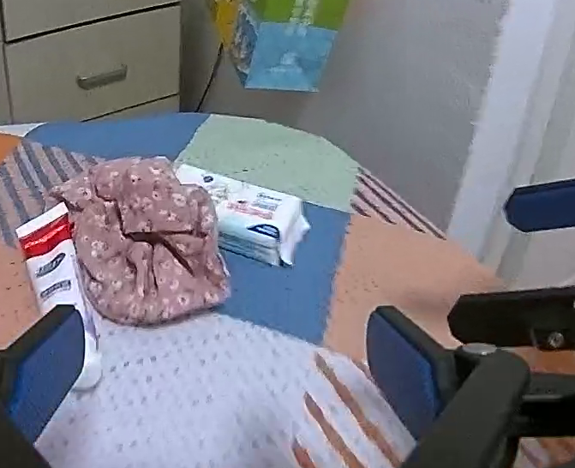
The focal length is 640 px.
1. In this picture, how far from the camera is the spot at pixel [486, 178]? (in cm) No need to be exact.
75 centimeters.
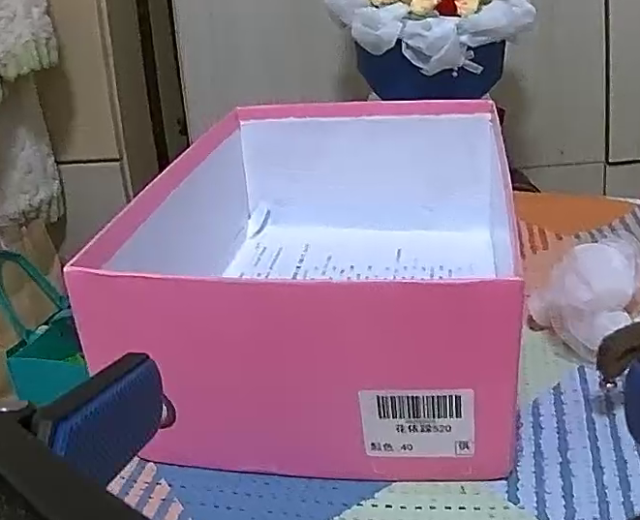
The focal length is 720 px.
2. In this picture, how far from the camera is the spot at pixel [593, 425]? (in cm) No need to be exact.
35 centimeters.
